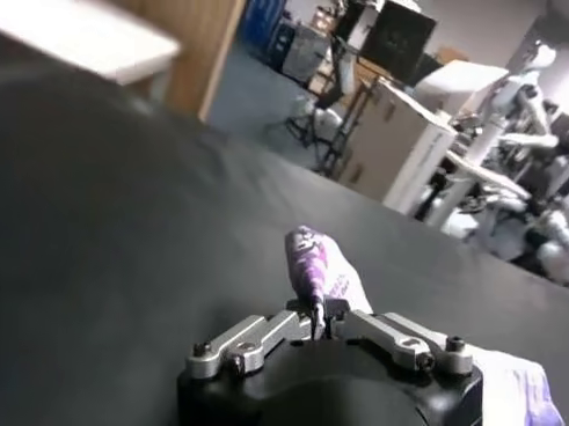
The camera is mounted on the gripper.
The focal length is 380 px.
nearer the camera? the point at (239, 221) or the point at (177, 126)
point at (239, 221)
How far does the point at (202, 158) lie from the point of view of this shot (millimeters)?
482
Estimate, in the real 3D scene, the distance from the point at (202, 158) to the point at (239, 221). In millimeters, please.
128
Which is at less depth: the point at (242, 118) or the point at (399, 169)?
point at (399, 169)
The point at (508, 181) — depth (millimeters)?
1437
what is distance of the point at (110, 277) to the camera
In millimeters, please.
267
